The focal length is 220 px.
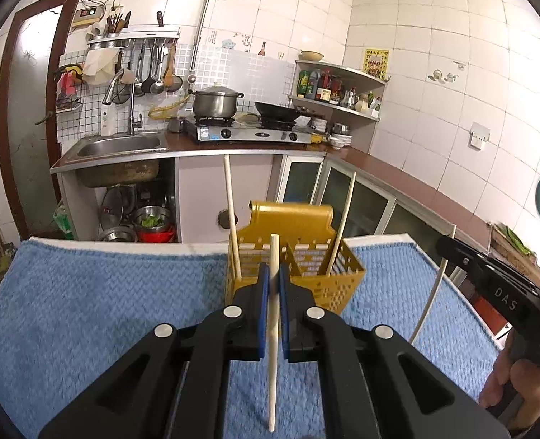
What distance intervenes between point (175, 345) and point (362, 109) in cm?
179.3

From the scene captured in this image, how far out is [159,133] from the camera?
113.1 cm

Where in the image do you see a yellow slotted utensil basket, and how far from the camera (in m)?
[309, 270], 0.313 m

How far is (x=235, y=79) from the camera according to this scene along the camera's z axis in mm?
1334

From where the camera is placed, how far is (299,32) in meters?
1.31

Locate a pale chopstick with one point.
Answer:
(272, 363)

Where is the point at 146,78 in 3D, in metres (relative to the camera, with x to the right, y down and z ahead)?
(-0.741, -0.838, 0.971)

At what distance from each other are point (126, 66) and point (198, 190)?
945 millimetres

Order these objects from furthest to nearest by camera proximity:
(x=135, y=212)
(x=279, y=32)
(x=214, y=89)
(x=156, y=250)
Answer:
(x=279, y=32) > (x=135, y=212) > (x=214, y=89) > (x=156, y=250)

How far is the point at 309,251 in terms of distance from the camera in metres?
0.30

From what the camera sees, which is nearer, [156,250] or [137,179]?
[156,250]

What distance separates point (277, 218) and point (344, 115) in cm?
190.1

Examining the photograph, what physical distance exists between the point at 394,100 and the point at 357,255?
1539mm

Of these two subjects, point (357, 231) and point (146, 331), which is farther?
point (357, 231)

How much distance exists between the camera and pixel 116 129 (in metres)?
1.06

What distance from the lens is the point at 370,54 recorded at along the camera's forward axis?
1.38 m

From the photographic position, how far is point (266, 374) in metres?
0.23

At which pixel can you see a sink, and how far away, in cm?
[119,146], 94.0 cm

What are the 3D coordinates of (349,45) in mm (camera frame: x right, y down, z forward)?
(750, -1641, 1512)

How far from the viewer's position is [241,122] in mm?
1254

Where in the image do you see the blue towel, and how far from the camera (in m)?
(94, 309), 0.233 m
